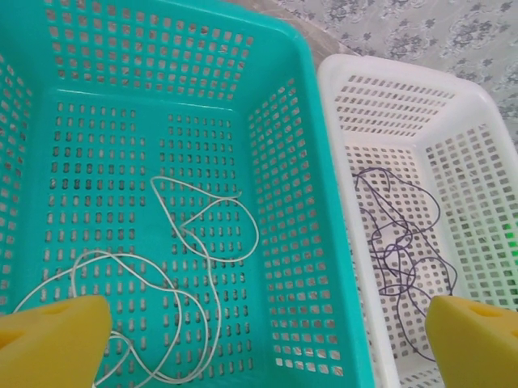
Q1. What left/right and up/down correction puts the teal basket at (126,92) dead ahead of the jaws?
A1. left: 5.5 inches / up: 1.1 inches

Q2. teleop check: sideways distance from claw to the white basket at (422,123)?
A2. right: 8.2 inches

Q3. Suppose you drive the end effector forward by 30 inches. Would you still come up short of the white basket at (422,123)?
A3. no

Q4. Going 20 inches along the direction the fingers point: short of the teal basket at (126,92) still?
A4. no

